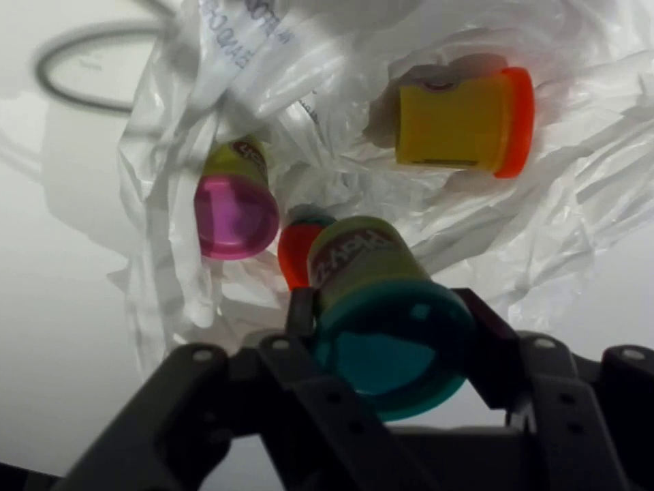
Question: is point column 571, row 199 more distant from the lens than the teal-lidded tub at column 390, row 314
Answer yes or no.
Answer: Yes.

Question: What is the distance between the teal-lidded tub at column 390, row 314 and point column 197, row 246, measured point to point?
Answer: ~0.113 m.

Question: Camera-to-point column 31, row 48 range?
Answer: ~0.226 m.

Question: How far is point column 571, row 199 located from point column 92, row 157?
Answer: ~0.267 m.

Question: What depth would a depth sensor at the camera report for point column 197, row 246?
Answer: ~0.223 m.

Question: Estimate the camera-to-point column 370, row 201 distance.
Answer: ~0.290 m.

